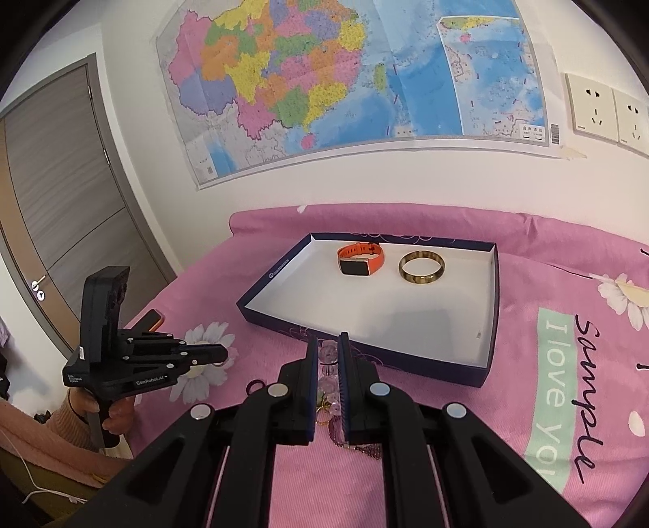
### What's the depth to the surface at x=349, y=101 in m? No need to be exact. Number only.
0.33

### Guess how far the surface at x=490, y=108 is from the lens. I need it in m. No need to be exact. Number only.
0.22

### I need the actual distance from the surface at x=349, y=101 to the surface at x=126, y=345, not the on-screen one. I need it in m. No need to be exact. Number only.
0.46

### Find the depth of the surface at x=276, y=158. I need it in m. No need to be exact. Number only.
0.49

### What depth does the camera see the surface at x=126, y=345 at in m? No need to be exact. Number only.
0.19

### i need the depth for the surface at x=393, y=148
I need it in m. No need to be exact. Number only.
0.35

